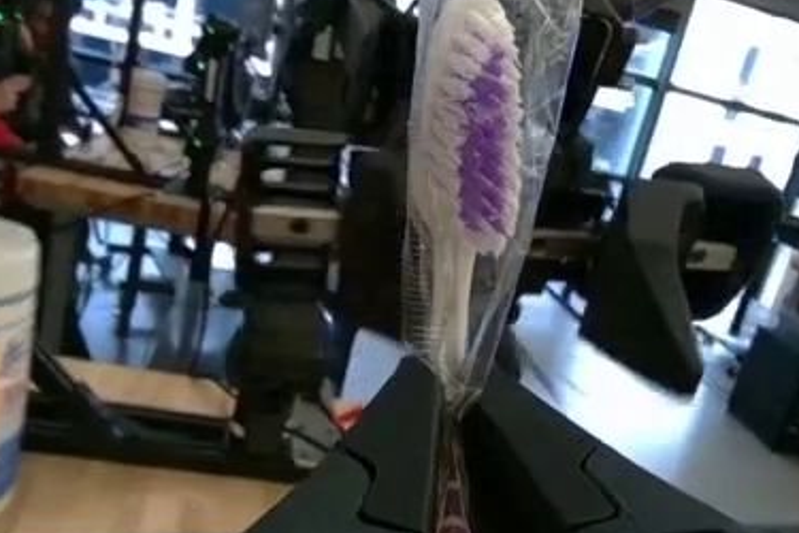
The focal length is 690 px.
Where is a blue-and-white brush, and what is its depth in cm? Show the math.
Pixel: (465, 163)
Edges: (411, 186), (520, 189)
Size in the image = sqrt((520 - 411)**2 + (189 - 186)**2) = 109 px
Real size ~ 1.6 cm
Depth = focal length * real size / size in the image = 690 * 1.6 / 109 = 10.1 cm
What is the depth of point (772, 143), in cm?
480.1
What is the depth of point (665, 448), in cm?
274.0
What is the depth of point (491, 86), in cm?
9.7
